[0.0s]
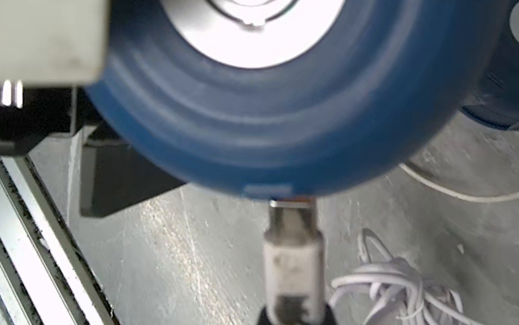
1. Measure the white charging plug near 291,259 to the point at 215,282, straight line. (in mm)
287
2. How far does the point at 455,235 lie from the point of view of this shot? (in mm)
328
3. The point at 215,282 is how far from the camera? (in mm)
361
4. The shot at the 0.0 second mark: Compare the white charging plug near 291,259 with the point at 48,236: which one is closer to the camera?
white charging plug near 291,259
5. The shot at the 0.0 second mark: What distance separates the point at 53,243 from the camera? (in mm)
386
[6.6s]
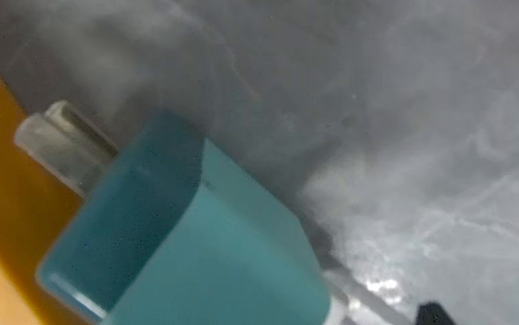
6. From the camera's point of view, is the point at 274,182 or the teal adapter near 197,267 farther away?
point at 274,182
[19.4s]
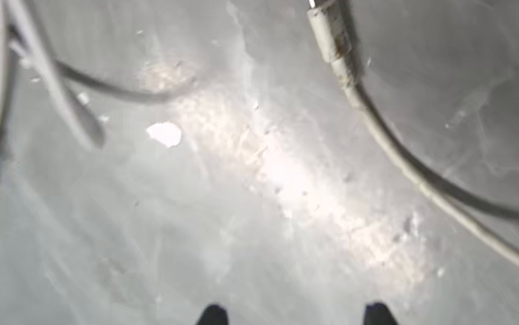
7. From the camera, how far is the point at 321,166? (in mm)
159
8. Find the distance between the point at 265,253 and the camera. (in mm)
178
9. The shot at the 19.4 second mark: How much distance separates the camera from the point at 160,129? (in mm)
172
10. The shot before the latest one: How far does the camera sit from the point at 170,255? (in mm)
80
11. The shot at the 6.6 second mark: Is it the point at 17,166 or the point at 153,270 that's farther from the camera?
point at 17,166
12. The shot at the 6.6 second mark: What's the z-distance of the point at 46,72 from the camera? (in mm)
107
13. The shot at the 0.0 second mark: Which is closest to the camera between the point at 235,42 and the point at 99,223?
point at 235,42
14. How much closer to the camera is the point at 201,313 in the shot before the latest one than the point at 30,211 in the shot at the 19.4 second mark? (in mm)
120
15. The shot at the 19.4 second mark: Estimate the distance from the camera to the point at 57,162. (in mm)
191
